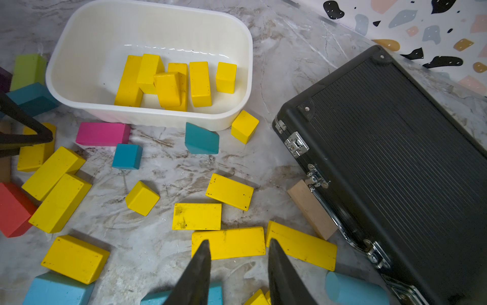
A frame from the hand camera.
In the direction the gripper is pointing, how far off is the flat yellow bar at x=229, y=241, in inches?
3.2 inches
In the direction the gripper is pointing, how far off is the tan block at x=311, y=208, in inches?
4.5 inches
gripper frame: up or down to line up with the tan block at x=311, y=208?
down
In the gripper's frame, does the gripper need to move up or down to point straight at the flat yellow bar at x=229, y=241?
down
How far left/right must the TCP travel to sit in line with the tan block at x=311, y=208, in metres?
0.096 metres to the right
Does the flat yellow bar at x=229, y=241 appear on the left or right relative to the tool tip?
left
